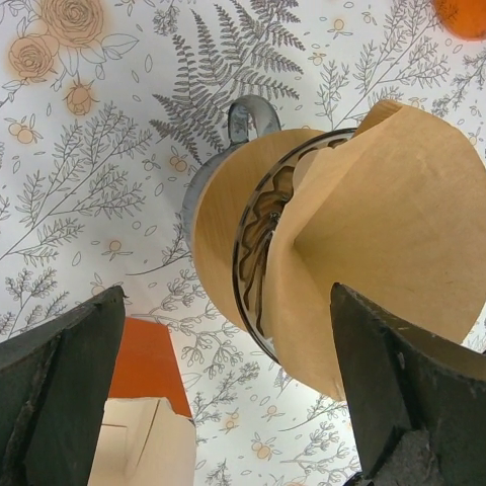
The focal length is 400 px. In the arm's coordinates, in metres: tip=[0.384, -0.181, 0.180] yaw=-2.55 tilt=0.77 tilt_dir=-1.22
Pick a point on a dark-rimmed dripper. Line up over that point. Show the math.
Dark-rimmed dripper: at (257, 253)
Where the gripper would land: (201, 267)
Error right in the image ≈ 0.014 m
Error up in the image ≈ 0.014 m
Image right, in the arm's axes = (cos(yaw), sin(yaw)) = (cos(-2.55), sin(-2.55)) = (-0.830, -0.558)
Image up, in the arm's axes = (-sin(yaw), cos(yaw)) = (0.558, -0.830)
Move = error right × image right + error up × image up = 0.014 × (-0.830, -0.558) + 0.014 × (0.558, -0.830) = (-0.004, -0.019) m
Goal = tip + move = (0.384, -0.181) + (-0.004, -0.019) = (0.380, -0.200) m
Distance to move = √((-0.004)² + (-0.019)²) = 0.019 m
Lined up to begin with (within 0.02 m)? 0.019 < 0.02, so yes
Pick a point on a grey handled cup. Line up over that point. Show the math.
Grey handled cup: at (246, 113)
Where the gripper would land: (201, 267)
Error right in the image ≈ 0.051 m
Error up in the image ≈ 0.099 m
Image right, in the arm's axes = (cos(yaw), sin(yaw)) = (cos(-2.55), sin(-2.55)) = (-0.830, -0.558)
Image up, in the arm's axes = (-sin(yaw), cos(yaw)) = (0.558, -0.830)
Move = error right × image right + error up × image up = 0.051 × (-0.830, -0.558) + 0.099 × (0.558, -0.830) = (0.013, -0.111) m
Goal = tip + move = (0.384, -0.181) + (0.013, -0.111) = (0.397, -0.292) m
Distance to move = √(0.013² + (-0.111)²) = 0.112 m
Lined up to begin with (within 0.02 m)? 0.112 ≥ 0.02, so no
